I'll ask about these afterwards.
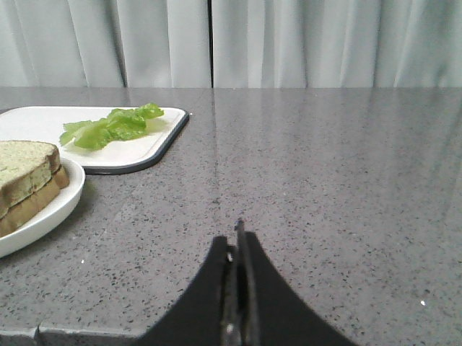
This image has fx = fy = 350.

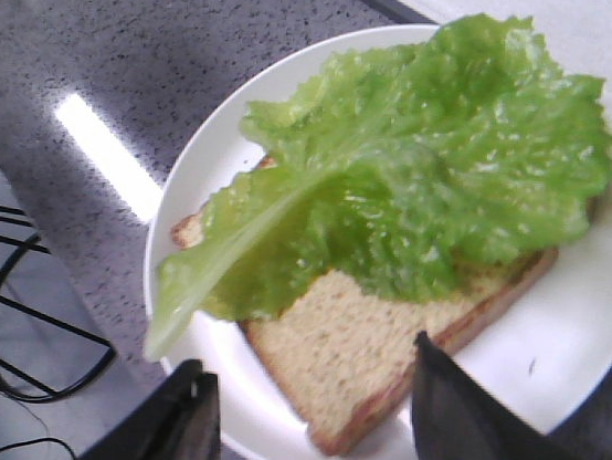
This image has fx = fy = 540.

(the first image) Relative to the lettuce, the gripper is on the right.
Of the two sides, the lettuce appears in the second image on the right.
